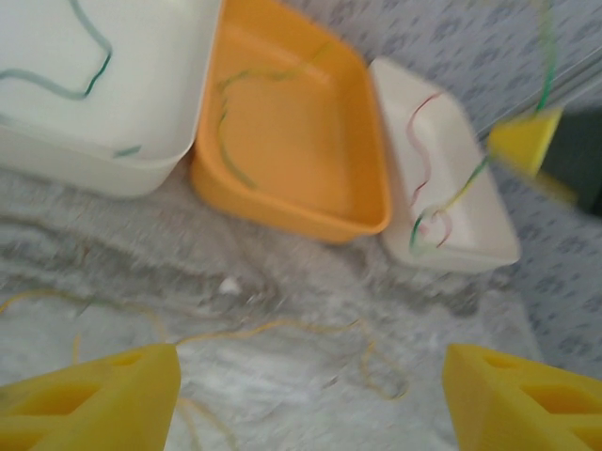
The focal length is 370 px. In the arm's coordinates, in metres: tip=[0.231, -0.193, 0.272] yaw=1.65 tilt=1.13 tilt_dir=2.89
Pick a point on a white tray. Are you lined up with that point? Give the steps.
White tray: pixel (143, 103)
Spot straight below the gripper: (114, 429)
Offset right in the image ≈ -0.060 m (measured parallel to the ground, though from here the point appears right of the landing spot)
Offset up in the image ≈ 0.312 m
Image right, in the arm's axes = (cos(yaw), sin(yaw)) = (cos(1.65), sin(1.65)) = (-0.079, 0.997)
Image up, in the arm's axes = (-sin(yaw), cos(yaw)) = (-0.997, -0.079)
Move = offset right · image right + offset up · image up = -0.060 · (-0.079, 0.997) + 0.312 · (-0.997, -0.079) = (-0.306, -0.084) m
Goal = tip + move = (0.231, -0.193) + (-0.306, -0.084) = (-0.075, -0.277) m
Length of the move = √((-0.306)² + (-0.084)²) = 0.317 m
Lined up (within 0.02 m)? 0.317 ≥ 0.02, so no
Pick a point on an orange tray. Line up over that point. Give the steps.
Orange tray: pixel (289, 152)
Spot straight below the gripper: (114, 429)
Offset right in the image ≈ 0.127 m
Offset up in the image ≈ 0.338 m
Image right, in the arm's axes = (cos(yaw), sin(yaw)) = (cos(1.65), sin(1.65)) = (-0.079, 0.997)
Image up, in the arm's axes = (-sin(yaw), cos(yaw)) = (-0.997, -0.079)
Move = offset right · image right + offset up · image up = 0.127 · (-0.079, 0.997) + 0.338 · (-0.997, -0.079) = (-0.347, 0.100) m
Goal = tip + move = (0.231, -0.193) + (-0.347, 0.100) = (-0.116, -0.093) m
Length of the move = √((-0.347)² + 0.100²) = 0.361 m
Lined up already (within 0.02 m)? 0.361 ≥ 0.02, so no
